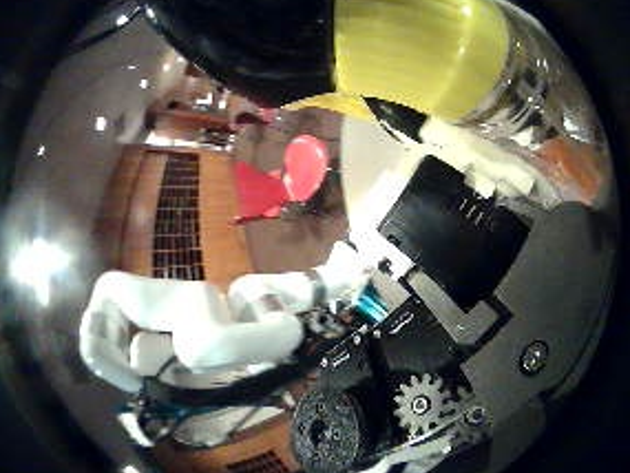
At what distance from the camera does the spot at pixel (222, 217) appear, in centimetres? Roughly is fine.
Approx. 283 centimetres
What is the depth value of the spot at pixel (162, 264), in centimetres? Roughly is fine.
Approx. 197 centimetres
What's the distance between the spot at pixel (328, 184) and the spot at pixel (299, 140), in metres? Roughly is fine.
Approx. 0.46 metres
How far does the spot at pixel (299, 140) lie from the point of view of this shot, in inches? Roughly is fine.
Approx. 43 inches
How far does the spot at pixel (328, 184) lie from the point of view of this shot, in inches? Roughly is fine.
Approx. 56 inches
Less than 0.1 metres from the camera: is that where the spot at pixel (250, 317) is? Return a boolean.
False
